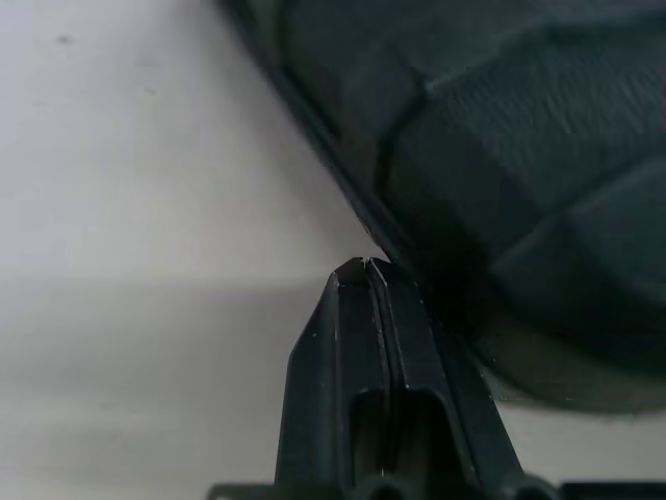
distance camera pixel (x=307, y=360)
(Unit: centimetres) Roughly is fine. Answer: 7
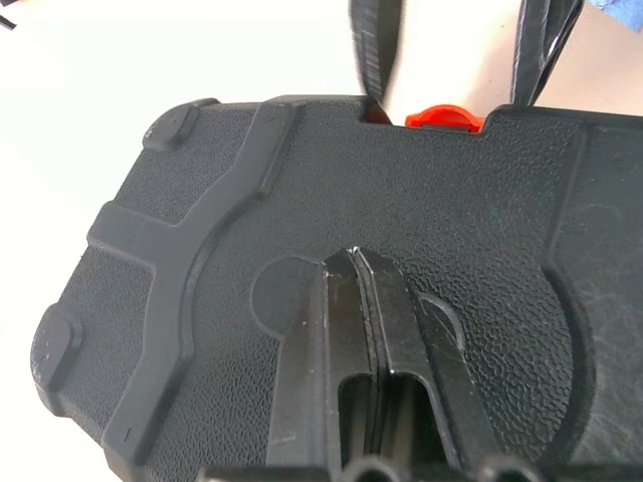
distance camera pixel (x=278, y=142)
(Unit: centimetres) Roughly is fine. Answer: 13
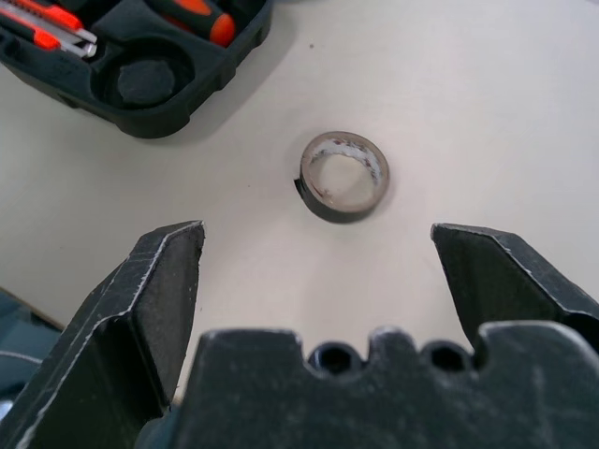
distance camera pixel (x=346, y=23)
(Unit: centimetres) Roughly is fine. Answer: 27
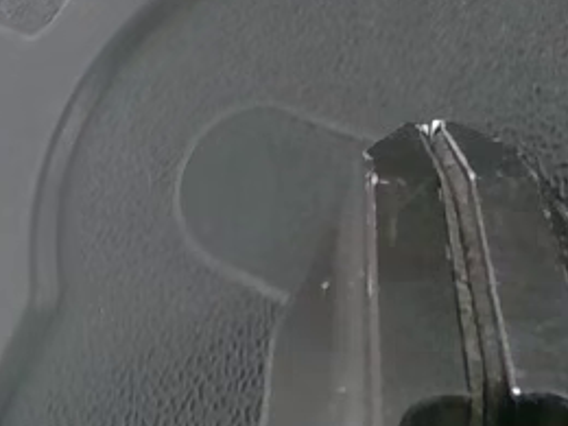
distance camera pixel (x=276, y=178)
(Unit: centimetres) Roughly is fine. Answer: 12
